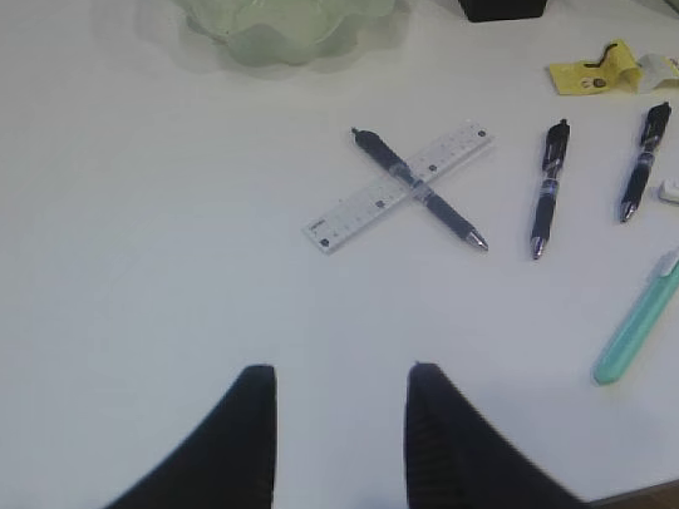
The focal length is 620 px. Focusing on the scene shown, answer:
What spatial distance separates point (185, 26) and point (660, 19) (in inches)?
17.91

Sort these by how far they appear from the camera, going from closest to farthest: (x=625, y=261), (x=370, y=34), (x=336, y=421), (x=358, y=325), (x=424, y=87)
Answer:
(x=336, y=421), (x=358, y=325), (x=625, y=261), (x=424, y=87), (x=370, y=34)

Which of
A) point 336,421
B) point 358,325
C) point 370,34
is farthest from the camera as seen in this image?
point 370,34

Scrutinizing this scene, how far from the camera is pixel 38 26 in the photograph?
56.5 cm

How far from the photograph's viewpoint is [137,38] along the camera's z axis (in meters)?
0.561

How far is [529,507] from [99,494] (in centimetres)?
30.3

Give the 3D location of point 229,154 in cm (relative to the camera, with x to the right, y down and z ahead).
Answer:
(-8.5, -7.7, 47.4)

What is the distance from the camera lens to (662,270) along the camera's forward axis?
1.366ft

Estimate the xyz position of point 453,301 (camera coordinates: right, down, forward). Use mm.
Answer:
(73, 30, 399)

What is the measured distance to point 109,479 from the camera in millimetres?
326

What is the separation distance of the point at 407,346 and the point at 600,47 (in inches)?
14.65

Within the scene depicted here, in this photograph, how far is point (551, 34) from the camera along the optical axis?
583 millimetres

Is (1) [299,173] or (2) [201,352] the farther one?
(1) [299,173]

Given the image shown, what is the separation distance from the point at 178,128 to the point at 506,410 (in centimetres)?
32.2

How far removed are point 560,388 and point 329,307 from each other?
145mm

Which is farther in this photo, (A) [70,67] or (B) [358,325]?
(A) [70,67]

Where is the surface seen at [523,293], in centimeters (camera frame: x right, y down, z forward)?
(12.0, 2.6, 40.4)

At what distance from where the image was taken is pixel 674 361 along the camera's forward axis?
378 mm

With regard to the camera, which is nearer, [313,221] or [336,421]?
[336,421]

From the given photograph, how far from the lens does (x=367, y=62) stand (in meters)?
0.549

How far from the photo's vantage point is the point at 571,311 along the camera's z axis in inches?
15.63

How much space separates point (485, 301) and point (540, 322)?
3.6 centimetres

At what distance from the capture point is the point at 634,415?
0.357 m
